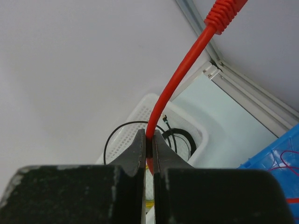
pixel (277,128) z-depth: 0.422 m.
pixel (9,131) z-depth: 0.510 m.
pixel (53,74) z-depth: 0.461 m.
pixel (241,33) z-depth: 0.375 m.
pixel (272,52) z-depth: 0.337 m.
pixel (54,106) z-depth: 0.517 m.
